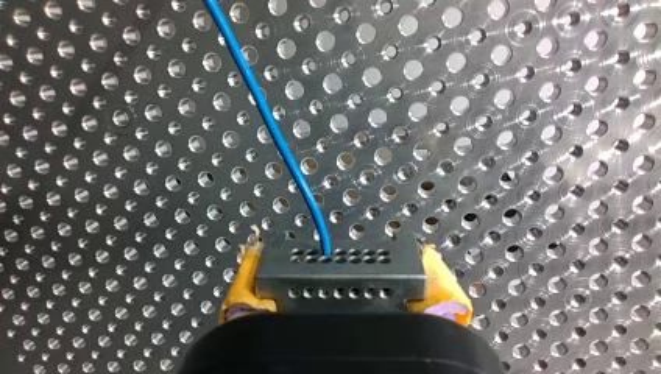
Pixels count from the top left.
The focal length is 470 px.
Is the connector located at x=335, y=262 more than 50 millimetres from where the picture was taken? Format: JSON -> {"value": true}
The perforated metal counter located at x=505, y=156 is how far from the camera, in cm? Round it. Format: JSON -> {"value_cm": 23}
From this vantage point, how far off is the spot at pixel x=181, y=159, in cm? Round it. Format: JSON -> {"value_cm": 26}
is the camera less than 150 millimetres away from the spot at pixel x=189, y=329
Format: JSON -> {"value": false}
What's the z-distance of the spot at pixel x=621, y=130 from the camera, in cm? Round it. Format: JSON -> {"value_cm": 22}
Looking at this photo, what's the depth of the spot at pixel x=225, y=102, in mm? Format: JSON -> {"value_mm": 250}
